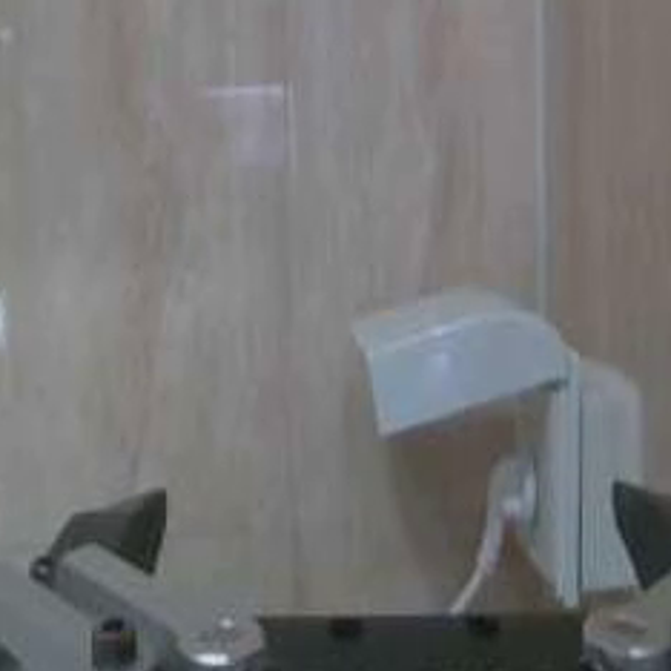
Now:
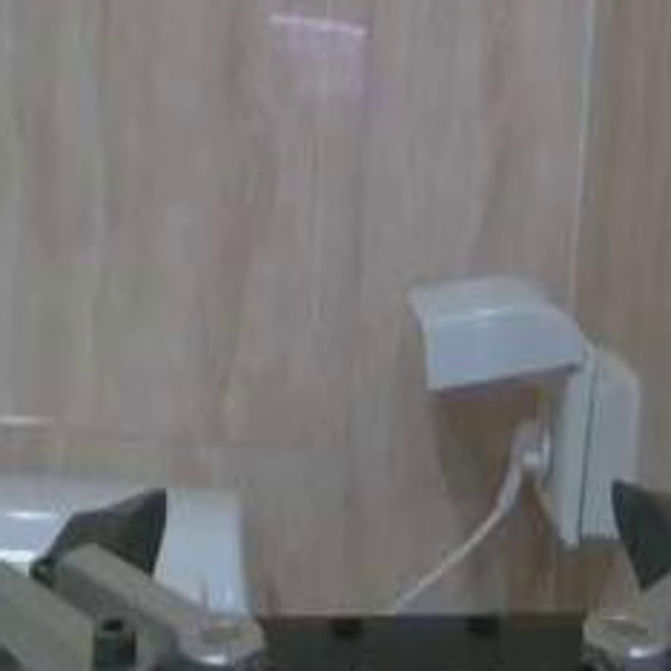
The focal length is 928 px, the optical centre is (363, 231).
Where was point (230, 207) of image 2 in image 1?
[128, 250]
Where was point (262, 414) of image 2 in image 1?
[184, 495]
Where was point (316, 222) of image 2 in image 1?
[234, 254]
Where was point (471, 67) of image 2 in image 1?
[404, 49]
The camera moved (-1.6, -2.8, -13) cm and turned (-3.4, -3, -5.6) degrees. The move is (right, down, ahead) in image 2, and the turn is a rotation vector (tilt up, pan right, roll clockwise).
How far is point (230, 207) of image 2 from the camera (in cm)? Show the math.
In image 1: (128, 250)
Lens distortion: small
Corrected for the turn = (128, 250) rotated by (3.4, 3, 5.6) degrees = (181, 175)
Parallax in x = 181 - 230 = -49 px
Pixels from centre = 181 - 363 = -182 px
Depth = (focal length * move right - pixels from centre * move ahead) / parallax = (928 * (-1.6) - (-182) * (-13)) / (-49) = (-1484.8 - 2366) / (-49) = -3850.8 / (-49) = 78.6 cm
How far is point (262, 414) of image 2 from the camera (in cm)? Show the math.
In image 1: (184, 495)
Lens distortion: small, but non-square pixels can throw off triangulation
Depth ~ 79.4 cm
